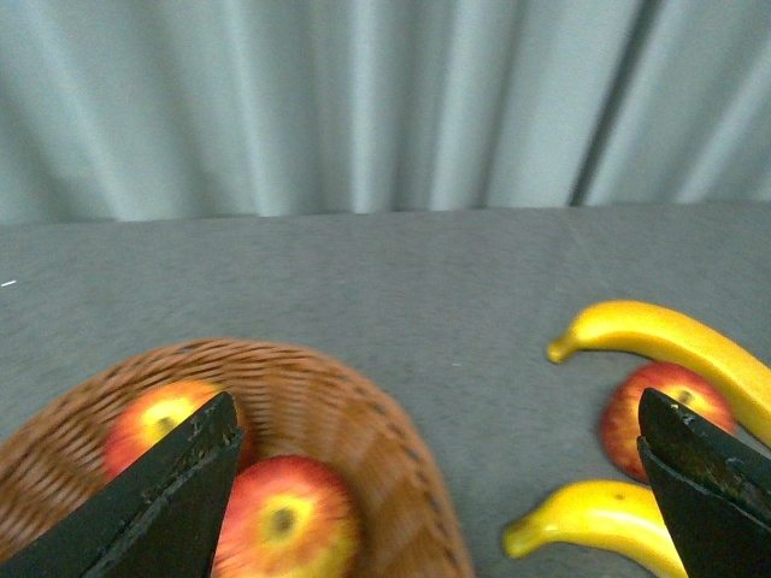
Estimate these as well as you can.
The smooth curved banana at (606, 514) should sit in the middle of the final image. Adding canvas is not allowed, only trimming: which side, right or left?

left

In a mirrored, selfie-style preview of this shot, which way from the smooth curved banana at (606, 514) is the round red-streaked apple at (293, 523): left or right?

right

